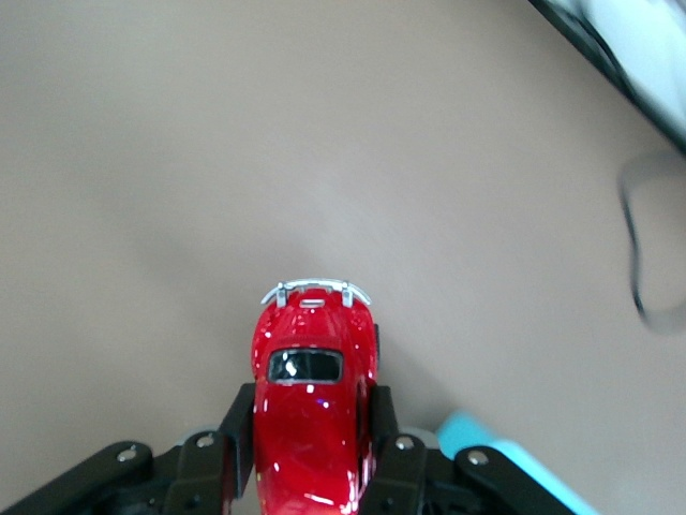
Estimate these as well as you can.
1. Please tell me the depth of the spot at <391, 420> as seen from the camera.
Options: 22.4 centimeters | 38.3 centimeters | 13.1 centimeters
13.1 centimeters
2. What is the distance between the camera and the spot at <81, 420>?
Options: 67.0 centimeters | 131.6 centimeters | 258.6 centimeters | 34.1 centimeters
34.1 centimeters
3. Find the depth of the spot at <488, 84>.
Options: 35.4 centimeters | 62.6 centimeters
35.4 centimeters
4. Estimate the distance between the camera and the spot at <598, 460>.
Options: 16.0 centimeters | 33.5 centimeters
33.5 centimeters
